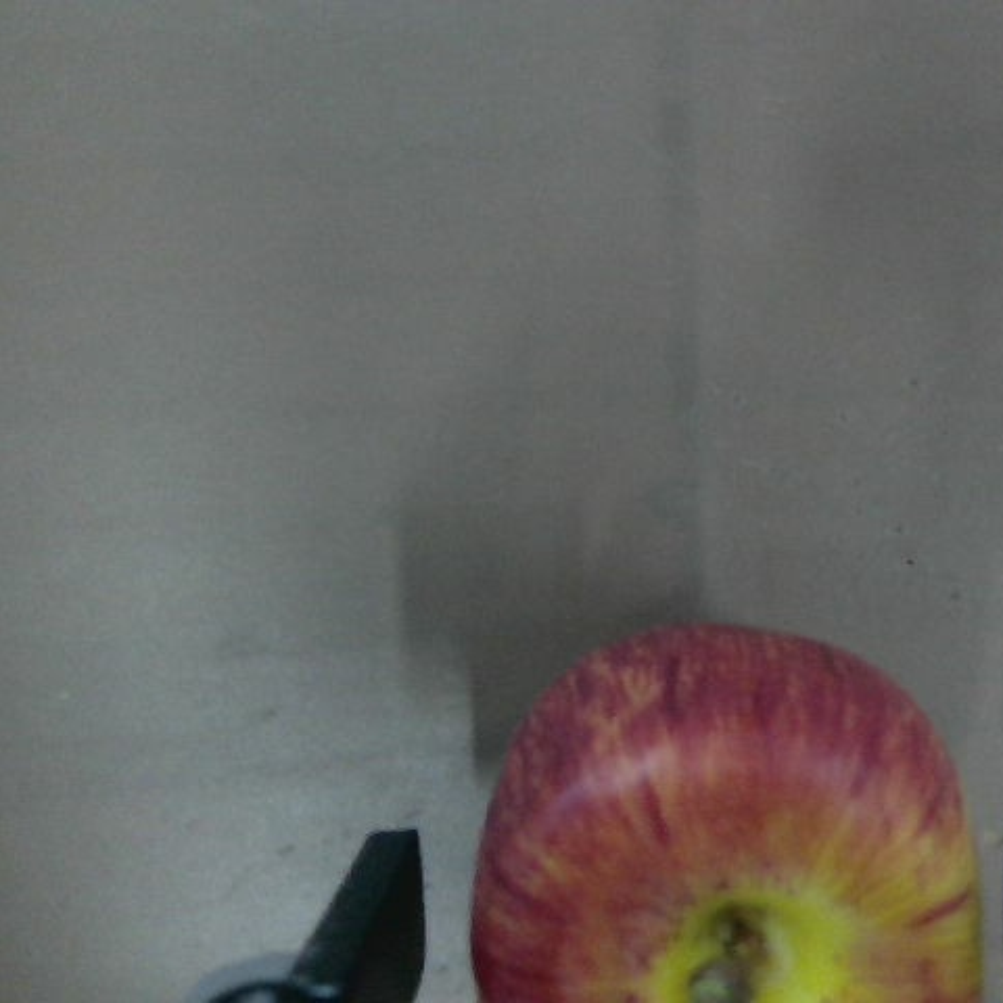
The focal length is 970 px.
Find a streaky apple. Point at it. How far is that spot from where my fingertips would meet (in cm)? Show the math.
Where the fingertips would meet: pixel (711, 858), depth ≈ 16.0 cm
Streaky apple: pixel (728, 815), depth ≈ 10.1 cm
Forward = object depth - fingertip depth = 10.1 - 16.0 = -5.9 cm
Right of the fingertips ≈ -0.2 cm
Down from the fingertips ≈ -2.6 cm
Total distance = √(forward² + right² + down²) = √((-5.9)² + (-0.2)² + (-2.6)²) = 6.5 cm
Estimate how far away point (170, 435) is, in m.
0.154
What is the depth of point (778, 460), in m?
0.159
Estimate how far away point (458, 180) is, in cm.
15.3
